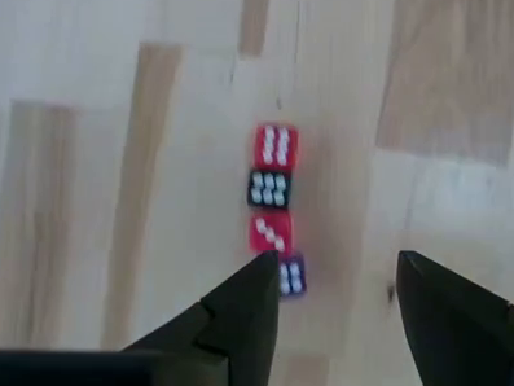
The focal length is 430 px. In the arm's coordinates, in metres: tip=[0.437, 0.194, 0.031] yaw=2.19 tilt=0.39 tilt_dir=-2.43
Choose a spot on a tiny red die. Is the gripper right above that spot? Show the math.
Tiny red die: pixel (271, 224)
Going straight down, the gripper lands at: (338, 252)
Gap right in the picture ≈ -0.021 m
Gap up in the picture ≈ 0.010 m
Picture right, in the arm's axes = (cos(yaw), sin(yaw)) = (cos(2.19), sin(2.19)) = (-0.580, 0.814)
Picture up, in the arm's axes = (-sin(yaw), cos(yaw)) = (-0.814, -0.580)
Move = gap right × picture right + gap up × picture up = -0.021 × (-0.580, 0.814) + 0.010 × (-0.814, -0.580) = (0.004, -0.023) m
Goal = tip + move = (0.437, 0.194) + (0.004, -0.023) = (0.441, 0.171) m
Length of the move = √(0.004² + (-0.023)²) = 0.023 m
Lined up (within 0.02 m)? 0.023 ≥ 0.02, so no
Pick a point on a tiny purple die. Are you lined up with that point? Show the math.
Tiny purple die: pixel (291, 264)
Going straight down, the gripper lands at: (338, 252)
Gap right in the picture ≈ -0.015 m
Gap up in the picture ≈ -0.003 m
Picture right, in the arm's axes = (cos(yaw), sin(yaw)) = (cos(2.19), sin(2.19)) = (-0.580, 0.814)
Picture up, in the arm's axes = (-sin(yaw), cos(yaw)) = (-0.814, -0.580)
Move = gap right × picture right + gap up × picture up = -0.015 × (-0.580, 0.814) + (-0.003) × (-0.814, -0.580) = (0.011, -0.010) m
Goal = tip + move = (0.437, 0.194) + (0.011, -0.010) = (0.448, 0.184) m
Length of the move = √(0.011² + (-0.010)²) = 0.015 m
Lined up (within 0.02 m)? 0.015 < 0.02, so yes
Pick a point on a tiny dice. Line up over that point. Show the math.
Tiny dice: pixel (277, 135)
Going straight down, the gripper lands at: (338, 252)
Gap right in the picture ≈ -0.019 m
Gap up in the picture ≈ 0.038 m
Picture right, in the arm's axes = (cos(yaw), sin(yaw)) = (cos(2.19), sin(2.19)) = (-0.580, 0.814)
Picture up, in the arm's axes = (-sin(yaw), cos(yaw)) = (-0.814, -0.580)
Move = gap right × picture right + gap up × picture up = -0.019 × (-0.580, 0.814) + 0.038 × (-0.814, -0.580) = (-0.020, -0.038) m
Goal = tip + move = (0.437, 0.194) + (-0.020, -0.038) = (0.417, 0.156) m
Length of the move = √((-0.020)² + (-0.038)²) = 0.043 m
Lined up already (within 0.02 m)? 0.043 ≥ 0.02, so no
